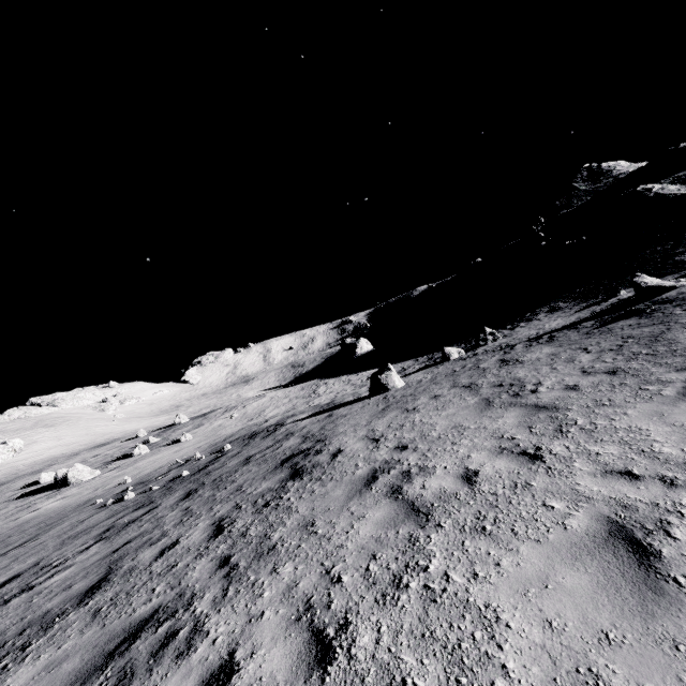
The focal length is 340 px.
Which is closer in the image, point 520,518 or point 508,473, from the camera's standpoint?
point 520,518

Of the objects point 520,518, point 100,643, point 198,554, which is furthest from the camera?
point 198,554

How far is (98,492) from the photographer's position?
55.5ft

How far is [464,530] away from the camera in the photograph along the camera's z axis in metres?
4.26

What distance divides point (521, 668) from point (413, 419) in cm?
717

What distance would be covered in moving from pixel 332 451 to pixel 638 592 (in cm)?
698

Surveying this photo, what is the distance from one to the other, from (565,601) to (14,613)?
8.85 meters

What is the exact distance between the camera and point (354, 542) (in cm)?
474

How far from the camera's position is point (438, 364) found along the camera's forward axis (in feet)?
67.4

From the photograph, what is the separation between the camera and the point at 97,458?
1241 inches

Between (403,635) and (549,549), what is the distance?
1.72 m

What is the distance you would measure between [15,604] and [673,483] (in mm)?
10969

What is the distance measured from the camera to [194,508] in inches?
338

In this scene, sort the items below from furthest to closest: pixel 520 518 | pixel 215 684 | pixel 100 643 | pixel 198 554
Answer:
1. pixel 198 554
2. pixel 100 643
3. pixel 520 518
4. pixel 215 684

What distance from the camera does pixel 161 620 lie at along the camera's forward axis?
4.48 m

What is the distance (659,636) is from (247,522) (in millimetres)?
5980

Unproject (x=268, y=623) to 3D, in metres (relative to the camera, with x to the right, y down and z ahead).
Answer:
(-0.82, 3.08, 3.77)

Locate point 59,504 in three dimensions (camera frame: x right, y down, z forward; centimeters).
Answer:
(-1419, 808, 1717)

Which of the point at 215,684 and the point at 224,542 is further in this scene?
the point at 224,542

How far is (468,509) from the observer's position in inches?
183

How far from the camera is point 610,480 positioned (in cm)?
432

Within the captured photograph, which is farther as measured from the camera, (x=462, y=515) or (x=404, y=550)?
(x=462, y=515)

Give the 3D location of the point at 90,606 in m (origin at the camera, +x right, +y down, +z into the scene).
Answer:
(-4.02, 4.19, 5.46)
